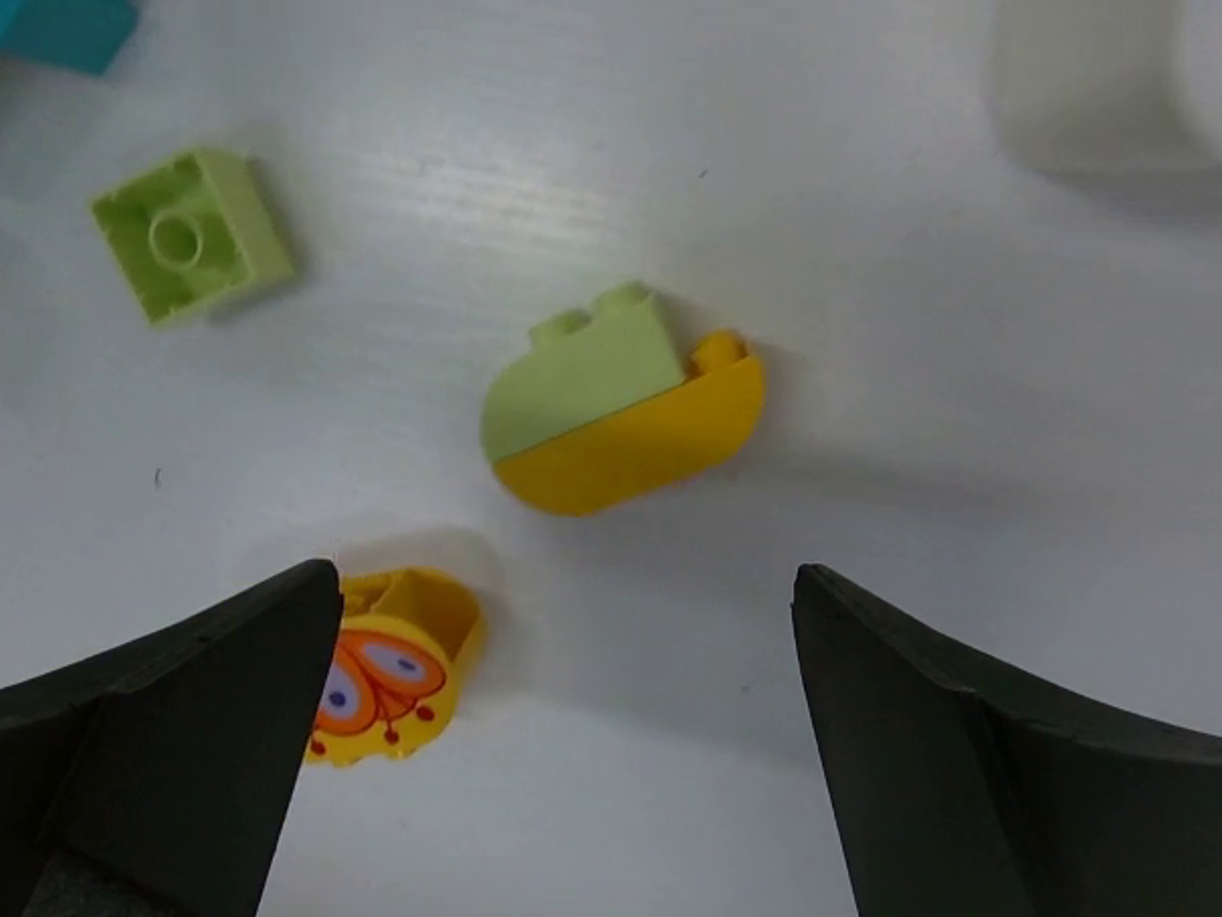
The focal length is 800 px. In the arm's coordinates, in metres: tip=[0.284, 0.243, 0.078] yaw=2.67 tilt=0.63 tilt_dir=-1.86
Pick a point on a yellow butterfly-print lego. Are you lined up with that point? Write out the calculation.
Yellow butterfly-print lego: pixel (384, 675)
Spot straight below the gripper: (586, 529)
Error right in the picture ≈ -0.051 m
Error up in the picture ≈ -0.042 m
Picture right, in the arm's axes = (cos(yaw), sin(yaw)) = (cos(2.67), sin(2.67)) = (-0.891, 0.454)
Picture up, in the arm's axes = (-sin(yaw), cos(yaw)) = (-0.454, -0.891)
Move = error right * picture right + error up * picture up = -0.051 * (-0.891, 0.454) + (-0.042) * (-0.454, -0.891) = (0.065, 0.014) m
Goal = tip + move = (0.284, 0.243) + (0.065, 0.014) = (0.349, 0.257) m
Length of the move = sqrt(0.065^2 + 0.014^2) = 0.066 m
Lined up (within 0.02 m)? 0.066 >= 0.02, so no
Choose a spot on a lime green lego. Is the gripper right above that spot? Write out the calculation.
Lime green lego: pixel (194, 239)
Spot straight below the gripper: (586, 529)
Error right in the picture ≈ -0.096 m
Error up in the picture ≈ 0.063 m
Picture right, in the arm's axes = (cos(yaw), sin(yaw)) = (cos(2.67), sin(2.67)) = (-0.891, 0.454)
Picture up, in the arm's axes = (-sin(yaw), cos(yaw)) = (-0.454, -0.891)
Move = error right * picture right + error up * picture up = -0.096 * (-0.891, 0.454) + 0.063 * (-0.454, -0.891) = (0.057, -0.100) m
Goal = tip + move = (0.284, 0.243) + (0.057, -0.100) = (0.341, 0.143) m
Length of the move = sqrt(0.057^2 + (-0.100)^2) = 0.115 m
Lined up (within 0.02 m)? 0.115 >= 0.02, so no
